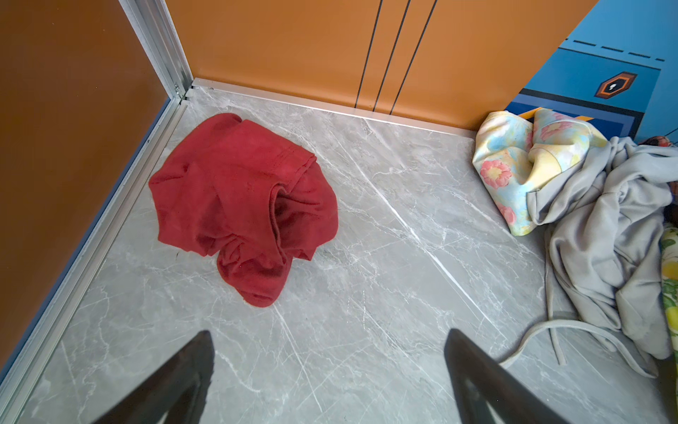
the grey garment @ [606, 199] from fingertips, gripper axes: Right by 35.2 cm, down by 3.9 cm, forward by 20.8 cm
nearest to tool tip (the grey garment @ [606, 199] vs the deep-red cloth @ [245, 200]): The deep-red cloth
